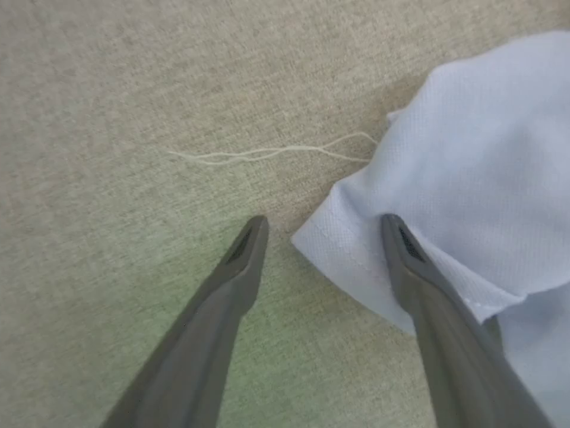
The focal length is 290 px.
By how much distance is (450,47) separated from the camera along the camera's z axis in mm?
98

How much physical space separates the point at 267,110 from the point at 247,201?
1.28 inches

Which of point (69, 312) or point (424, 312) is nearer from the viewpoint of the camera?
point (424, 312)

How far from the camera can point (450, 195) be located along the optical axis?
9.5cm

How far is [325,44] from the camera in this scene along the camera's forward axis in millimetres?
99

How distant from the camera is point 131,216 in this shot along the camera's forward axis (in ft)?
0.338

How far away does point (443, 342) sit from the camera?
6.1cm

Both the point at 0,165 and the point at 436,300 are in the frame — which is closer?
the point at 436,300

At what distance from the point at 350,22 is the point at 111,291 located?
4.98 inches

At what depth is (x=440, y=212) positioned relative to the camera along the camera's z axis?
96 mm

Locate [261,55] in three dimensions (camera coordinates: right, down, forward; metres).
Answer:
(-0.008, -0.055, 0.099)

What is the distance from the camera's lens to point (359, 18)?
0.098 metres

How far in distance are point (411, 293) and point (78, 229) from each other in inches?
4.30

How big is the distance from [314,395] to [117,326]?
76 millimetres

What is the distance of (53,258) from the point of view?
0.104 meters

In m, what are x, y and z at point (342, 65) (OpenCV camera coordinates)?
(0.020, -0.053, 0.099)

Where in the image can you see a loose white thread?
(267, 153)
